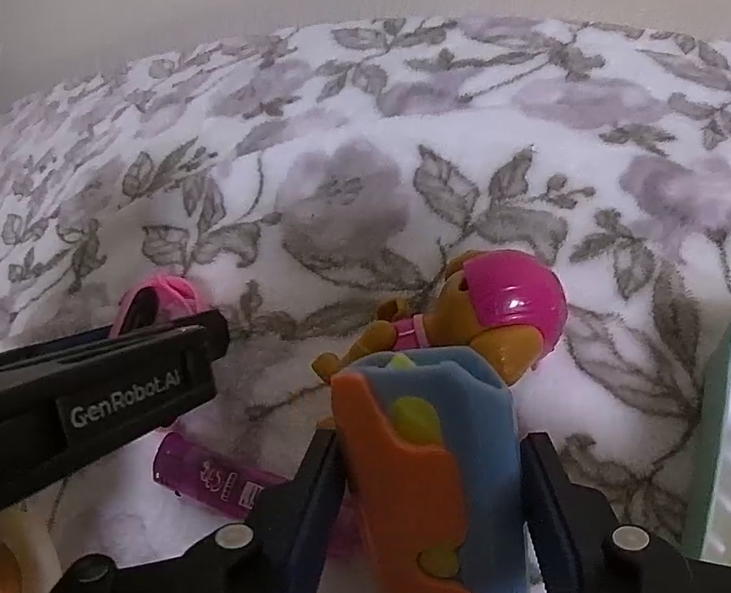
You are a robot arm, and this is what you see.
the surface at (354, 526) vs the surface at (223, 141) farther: the surface at (223, 141)
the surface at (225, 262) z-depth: 22.1 cm
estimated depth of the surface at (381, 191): 21.5 cm
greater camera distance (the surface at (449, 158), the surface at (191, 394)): the surface at (449, 158)
